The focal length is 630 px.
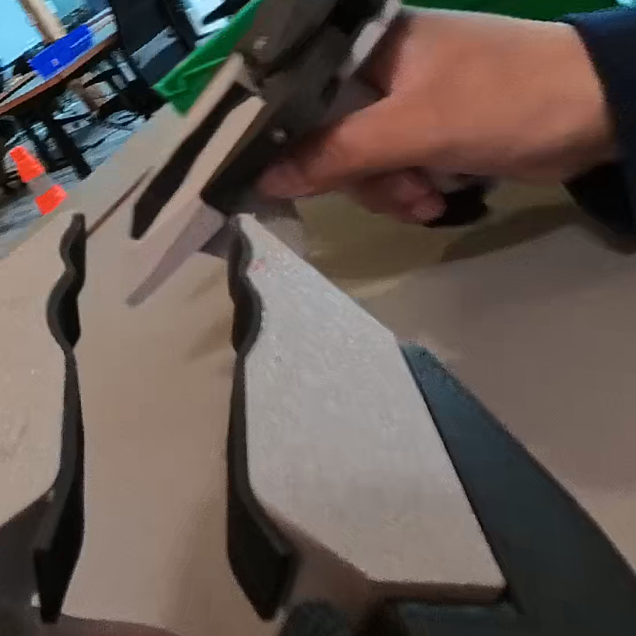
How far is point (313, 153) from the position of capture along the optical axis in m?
0.229

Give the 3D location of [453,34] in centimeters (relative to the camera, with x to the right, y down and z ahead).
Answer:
(4.2, -9.7, 22.6)

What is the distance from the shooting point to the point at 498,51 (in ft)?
0.740

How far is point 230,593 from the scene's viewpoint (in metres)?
0.220

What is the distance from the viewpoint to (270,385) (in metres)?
0.089

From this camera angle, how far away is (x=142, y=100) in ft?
9.895

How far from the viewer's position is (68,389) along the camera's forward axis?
0.080 metres

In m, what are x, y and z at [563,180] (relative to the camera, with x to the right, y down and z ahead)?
(0.083, -0.051, 0.255)

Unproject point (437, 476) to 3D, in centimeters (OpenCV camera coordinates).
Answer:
(1.2, 1.8, 8.1)

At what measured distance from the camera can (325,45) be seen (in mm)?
204

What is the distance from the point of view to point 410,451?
0.084m

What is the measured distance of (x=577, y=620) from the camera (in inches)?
2.78
